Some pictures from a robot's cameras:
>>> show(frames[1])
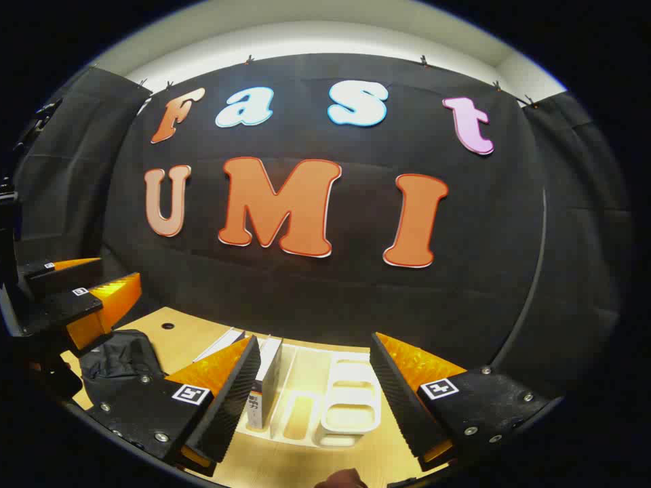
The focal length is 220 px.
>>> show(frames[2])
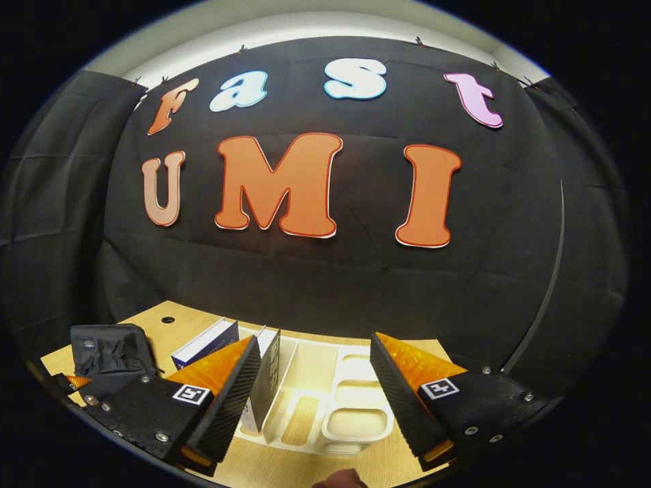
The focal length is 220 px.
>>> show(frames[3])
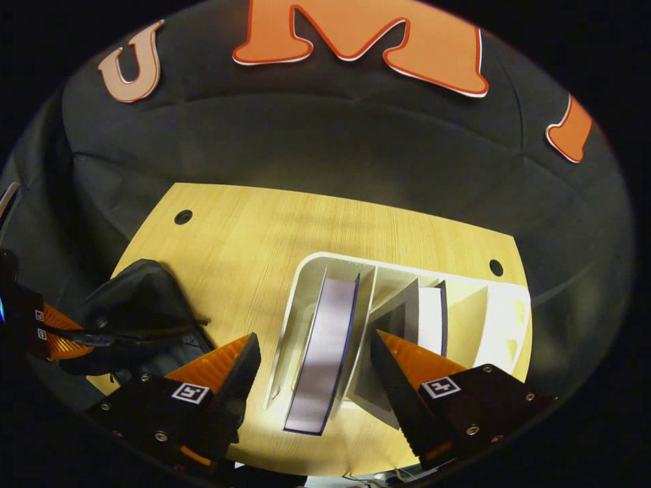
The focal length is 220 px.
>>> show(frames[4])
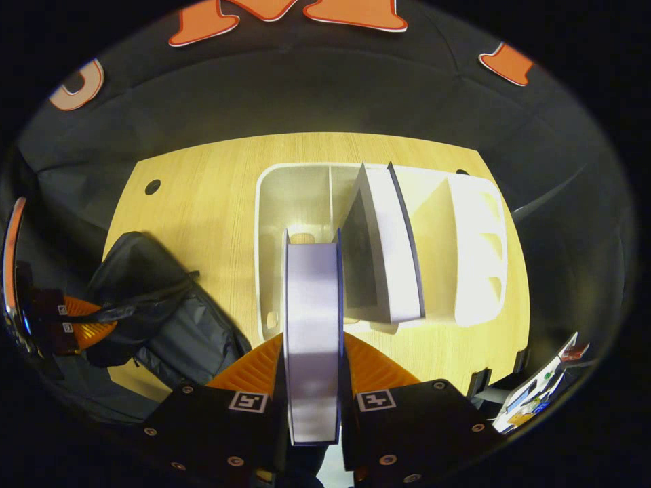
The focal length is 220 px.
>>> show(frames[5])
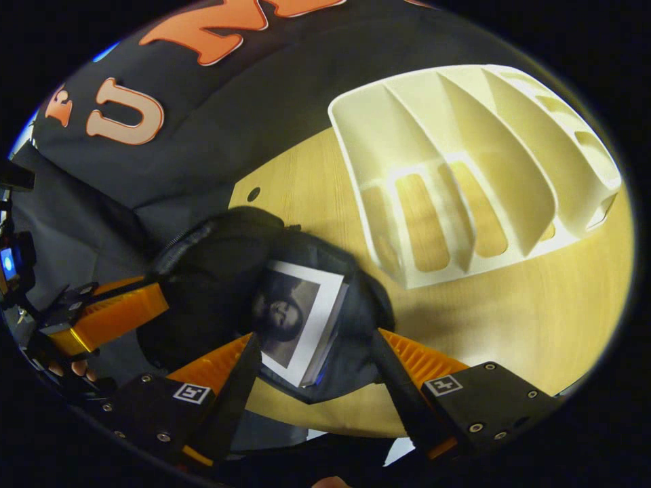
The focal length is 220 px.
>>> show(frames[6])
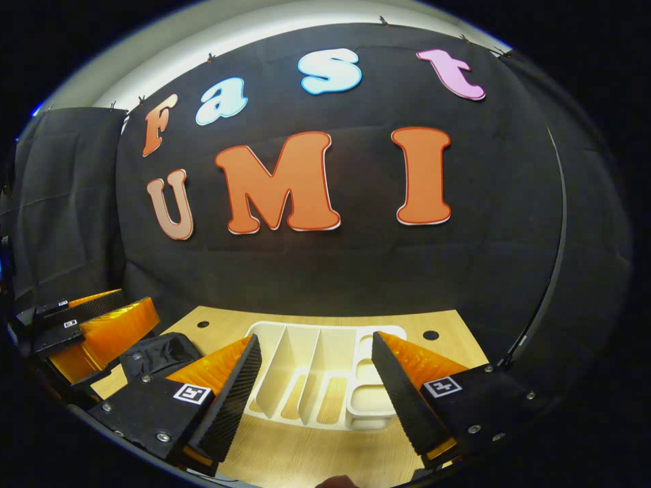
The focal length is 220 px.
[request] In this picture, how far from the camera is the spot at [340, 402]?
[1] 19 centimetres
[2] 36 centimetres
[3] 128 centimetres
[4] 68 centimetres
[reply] 2
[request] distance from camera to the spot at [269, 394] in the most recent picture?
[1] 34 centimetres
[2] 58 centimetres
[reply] 1
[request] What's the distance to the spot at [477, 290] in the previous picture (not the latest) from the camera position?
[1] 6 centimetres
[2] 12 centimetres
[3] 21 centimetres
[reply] 3
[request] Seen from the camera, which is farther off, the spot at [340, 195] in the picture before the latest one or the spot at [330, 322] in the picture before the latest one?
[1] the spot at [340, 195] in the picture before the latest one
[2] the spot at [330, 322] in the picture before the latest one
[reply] 1
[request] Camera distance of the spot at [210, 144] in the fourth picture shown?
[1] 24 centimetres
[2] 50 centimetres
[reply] 2
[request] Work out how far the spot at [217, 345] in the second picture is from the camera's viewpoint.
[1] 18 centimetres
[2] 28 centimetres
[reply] 2
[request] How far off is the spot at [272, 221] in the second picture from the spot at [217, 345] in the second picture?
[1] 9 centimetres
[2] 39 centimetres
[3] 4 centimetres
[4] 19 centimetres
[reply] 2
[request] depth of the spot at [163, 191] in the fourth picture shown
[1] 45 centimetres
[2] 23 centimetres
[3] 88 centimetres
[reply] 1
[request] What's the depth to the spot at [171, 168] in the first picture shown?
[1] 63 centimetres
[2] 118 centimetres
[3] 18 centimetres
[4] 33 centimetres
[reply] 1
